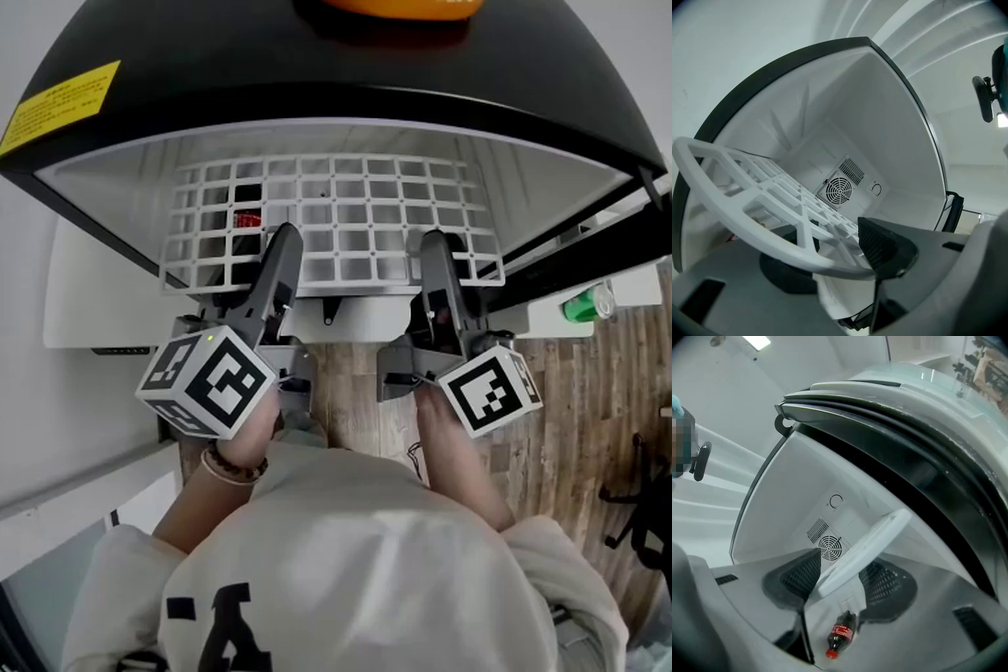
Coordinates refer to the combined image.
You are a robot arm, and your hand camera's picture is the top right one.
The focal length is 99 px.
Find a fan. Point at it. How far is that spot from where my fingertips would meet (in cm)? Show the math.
Where the fingertips would meet: pixel (845, 213), depth ≈ 11.0 cm
Fan: pixel (839, 191), depth ≈ 28.4 cm
Ahead = object depth - fingertip depth = 28.4 - 11.0 = 17.4 cm
Right of the fingertips ≈ -0.4 cm
Down from the fingertips ≈ 1.5 cm
Straight-line distance = √(ahead² + right² + down²) = √(17.4² + (-0.4)² + 1.5²) = 17.5 cm
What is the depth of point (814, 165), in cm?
26.7
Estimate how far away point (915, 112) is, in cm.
11.4
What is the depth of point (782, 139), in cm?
13.0
